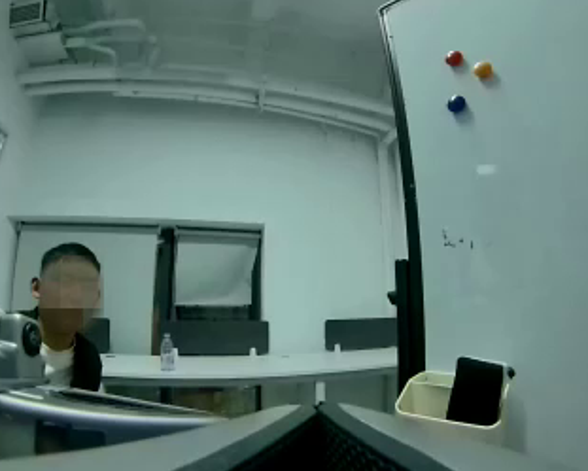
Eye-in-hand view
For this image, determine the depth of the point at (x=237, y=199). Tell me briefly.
It's roughly 235.1 cm from the lens.
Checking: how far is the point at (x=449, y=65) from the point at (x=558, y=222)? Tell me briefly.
The distance is about 31.4 cm.
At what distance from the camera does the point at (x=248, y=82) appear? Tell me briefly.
Approximately 216.2 cm.
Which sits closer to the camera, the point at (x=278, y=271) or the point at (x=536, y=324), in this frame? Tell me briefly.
Going with the point at (x=536, y=324).
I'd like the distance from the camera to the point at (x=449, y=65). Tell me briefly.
Looks like 41.3 cm.
